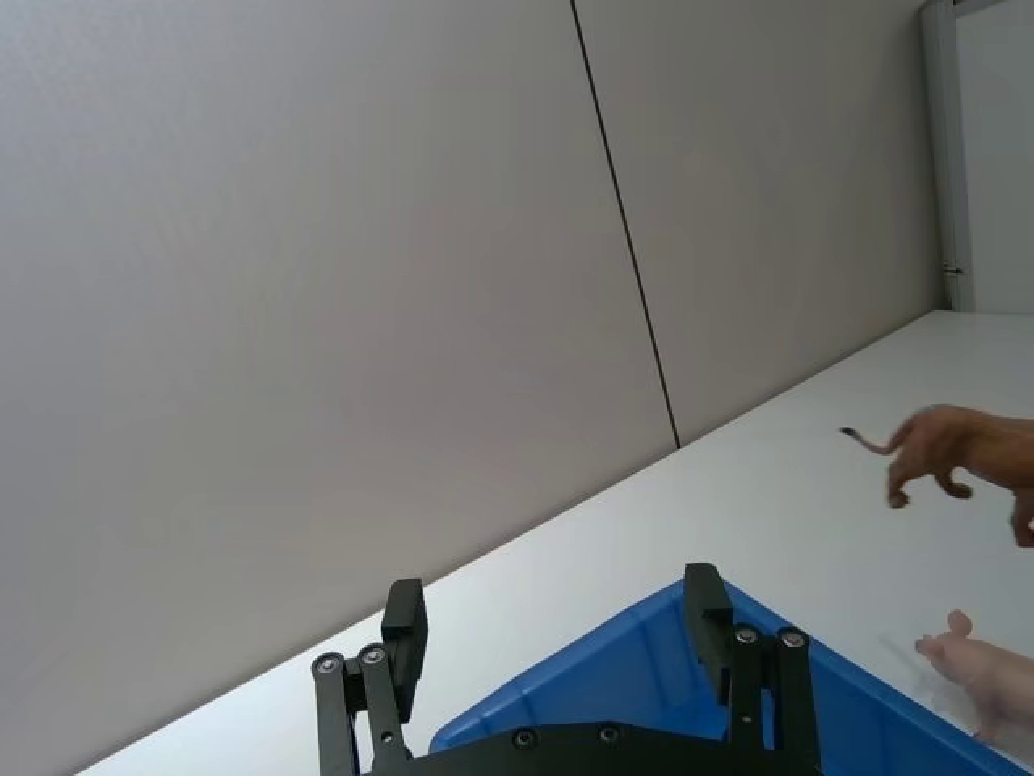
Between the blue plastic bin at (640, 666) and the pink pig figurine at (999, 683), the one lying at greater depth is the blue plastic bin.
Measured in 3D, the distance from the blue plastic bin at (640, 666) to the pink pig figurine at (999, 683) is 0.16 metres.
